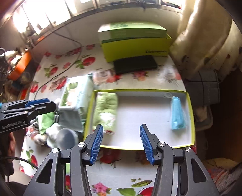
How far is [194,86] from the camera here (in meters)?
0.42

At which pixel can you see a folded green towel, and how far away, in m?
(105, 110), 0.239 m

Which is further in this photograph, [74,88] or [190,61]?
[190,61]

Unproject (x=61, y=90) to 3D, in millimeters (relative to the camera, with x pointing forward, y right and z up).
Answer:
(344, -260, 54)

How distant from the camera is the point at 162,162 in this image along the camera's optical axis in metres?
0.05

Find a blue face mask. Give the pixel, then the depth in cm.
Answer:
(177, 114), 20.0 cm

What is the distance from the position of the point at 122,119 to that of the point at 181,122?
158 millimetres

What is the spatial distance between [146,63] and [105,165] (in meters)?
0.37

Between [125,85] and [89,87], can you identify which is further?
[125,85]

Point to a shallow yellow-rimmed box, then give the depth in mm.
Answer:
(189, 104), 213 mm

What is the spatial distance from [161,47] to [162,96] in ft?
0.70

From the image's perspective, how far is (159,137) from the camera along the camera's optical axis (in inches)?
8.55

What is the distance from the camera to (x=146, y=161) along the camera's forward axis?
0.653ft

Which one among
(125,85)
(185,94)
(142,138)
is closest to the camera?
(142,138)

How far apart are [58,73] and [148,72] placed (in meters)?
0.46

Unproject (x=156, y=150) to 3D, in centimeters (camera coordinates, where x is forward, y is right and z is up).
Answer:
(7.0, 3.1, -4.2)

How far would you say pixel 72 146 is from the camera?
184 millimetres

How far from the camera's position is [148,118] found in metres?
0.24

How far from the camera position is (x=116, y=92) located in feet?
0.88

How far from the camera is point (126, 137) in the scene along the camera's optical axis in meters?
0.23
